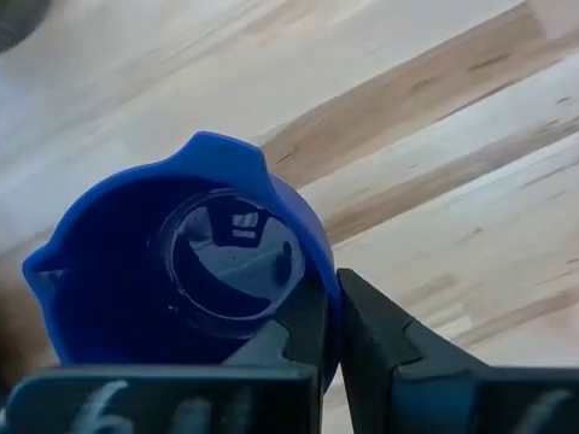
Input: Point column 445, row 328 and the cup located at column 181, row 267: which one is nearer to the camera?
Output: the cup located at column 181, row 267
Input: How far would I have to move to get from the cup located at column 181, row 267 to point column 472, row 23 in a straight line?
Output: 23.4 cm
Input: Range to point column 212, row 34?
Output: 26.6 cm
